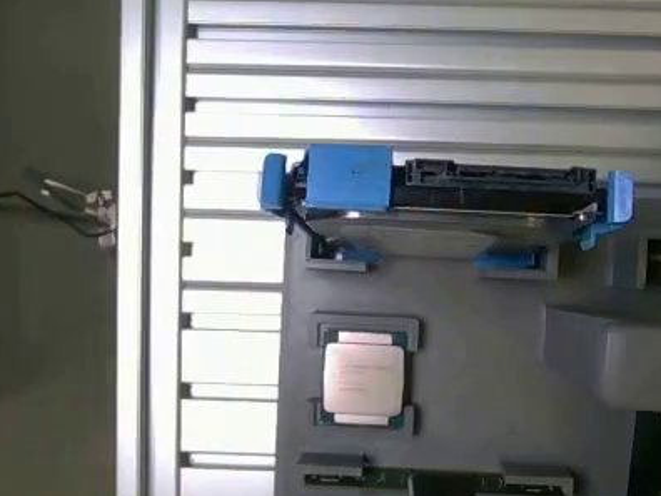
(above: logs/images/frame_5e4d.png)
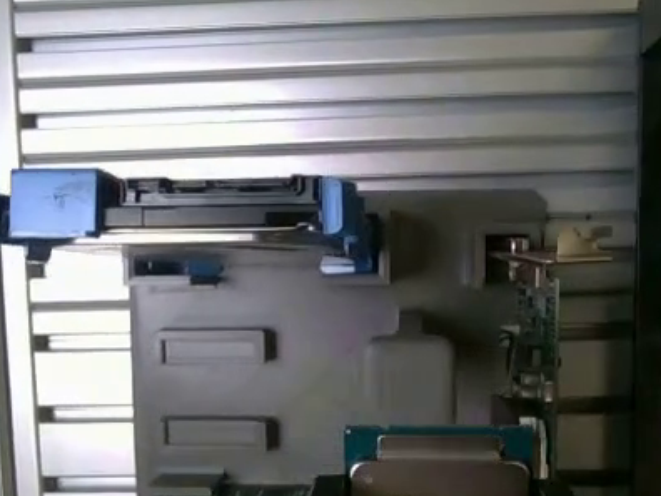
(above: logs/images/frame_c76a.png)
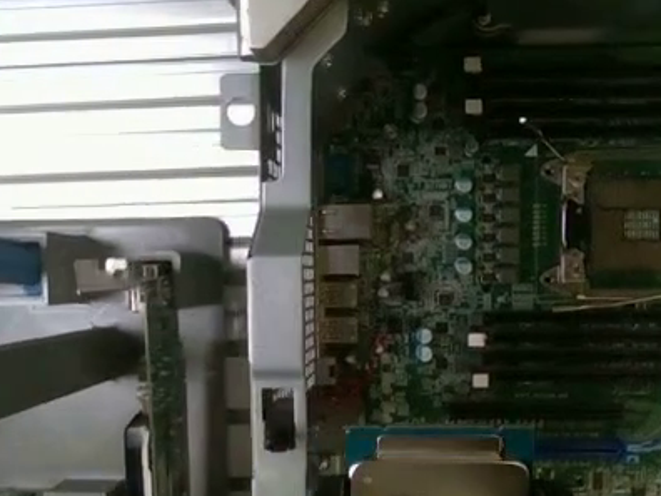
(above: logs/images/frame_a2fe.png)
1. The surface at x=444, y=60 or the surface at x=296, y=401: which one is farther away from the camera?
the surface at x=444, y=60
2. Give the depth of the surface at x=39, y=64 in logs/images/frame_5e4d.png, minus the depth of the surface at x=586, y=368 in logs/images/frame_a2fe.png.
91.6 centimeters
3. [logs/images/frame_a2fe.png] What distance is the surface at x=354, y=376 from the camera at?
34.0 centimeters
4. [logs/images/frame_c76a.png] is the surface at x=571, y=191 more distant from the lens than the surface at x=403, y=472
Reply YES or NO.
YES
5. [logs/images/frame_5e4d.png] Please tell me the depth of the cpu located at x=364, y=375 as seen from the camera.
34.2 centimeters
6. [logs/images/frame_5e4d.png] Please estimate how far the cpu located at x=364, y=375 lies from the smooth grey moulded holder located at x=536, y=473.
10.5 centimeters
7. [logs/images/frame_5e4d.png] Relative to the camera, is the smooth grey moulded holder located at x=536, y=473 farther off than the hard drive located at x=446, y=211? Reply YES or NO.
YES
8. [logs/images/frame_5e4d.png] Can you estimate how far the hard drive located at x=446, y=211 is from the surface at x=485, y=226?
1.9 centimeters
